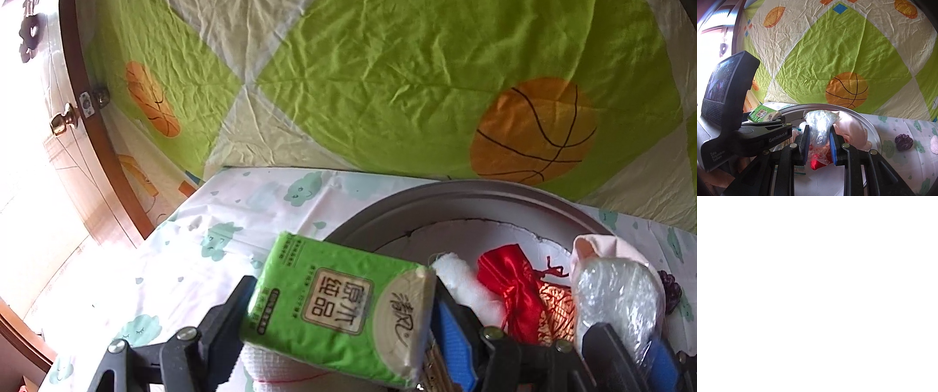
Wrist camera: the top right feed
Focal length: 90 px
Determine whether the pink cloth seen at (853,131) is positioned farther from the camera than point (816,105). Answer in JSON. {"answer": false}
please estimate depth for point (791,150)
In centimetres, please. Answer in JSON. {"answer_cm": 7.1}
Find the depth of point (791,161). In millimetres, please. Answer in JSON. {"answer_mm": 60}
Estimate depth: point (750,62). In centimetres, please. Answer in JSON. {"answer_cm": 6.7}
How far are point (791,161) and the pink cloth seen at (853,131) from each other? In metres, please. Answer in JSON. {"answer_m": 0.093}
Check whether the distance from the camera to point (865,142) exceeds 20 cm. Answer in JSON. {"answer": false}
